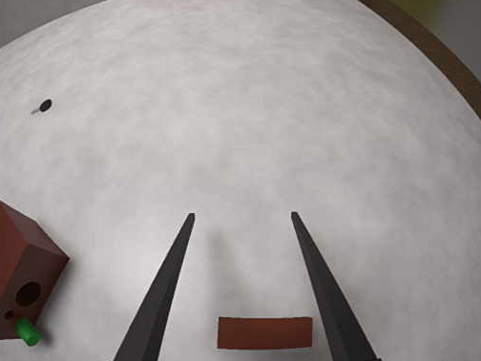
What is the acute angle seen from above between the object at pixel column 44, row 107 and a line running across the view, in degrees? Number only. 26
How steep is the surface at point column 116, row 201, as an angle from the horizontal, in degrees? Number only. 0
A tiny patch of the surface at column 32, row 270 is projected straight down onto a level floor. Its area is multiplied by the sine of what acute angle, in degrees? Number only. 0
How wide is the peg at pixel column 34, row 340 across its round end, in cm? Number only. 1.9
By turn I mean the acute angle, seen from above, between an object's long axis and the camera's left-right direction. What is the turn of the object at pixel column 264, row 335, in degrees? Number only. 3
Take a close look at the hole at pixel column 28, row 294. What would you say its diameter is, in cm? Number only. 3.1
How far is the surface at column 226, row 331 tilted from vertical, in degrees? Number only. 90
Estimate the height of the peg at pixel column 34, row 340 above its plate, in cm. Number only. 2.1
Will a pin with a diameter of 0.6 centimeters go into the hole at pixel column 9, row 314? Yes
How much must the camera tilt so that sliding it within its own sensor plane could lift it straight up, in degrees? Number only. 64
